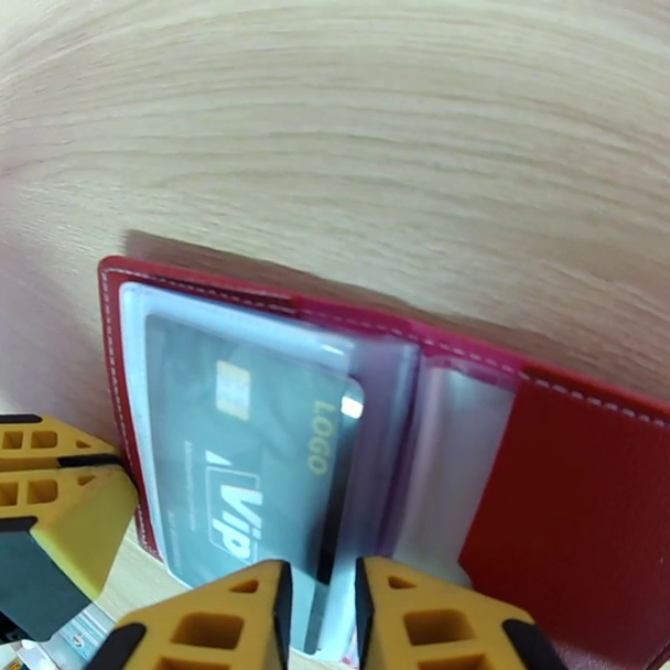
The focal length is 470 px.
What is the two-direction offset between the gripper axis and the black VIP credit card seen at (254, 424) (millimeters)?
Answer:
Aligning the claw with the black VIP credit card seen at (254, 424) in the end effector's frame takes 15mm to the left and 29mm up.
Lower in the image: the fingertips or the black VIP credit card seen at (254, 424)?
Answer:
In the image, the fingertips appear lower than the black VIP credit card seen at (254, 424).
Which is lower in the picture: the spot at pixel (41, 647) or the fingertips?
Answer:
In the picture, the spot at pixel (41, 647) appears lower than the fingertips.
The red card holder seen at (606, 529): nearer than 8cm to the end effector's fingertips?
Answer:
yes
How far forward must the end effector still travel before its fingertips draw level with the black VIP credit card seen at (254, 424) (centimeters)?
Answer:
The black VIP credit card seen at (254, 424) lies ahead of the gripper tips, along the gripper axis, by 1.6cm.
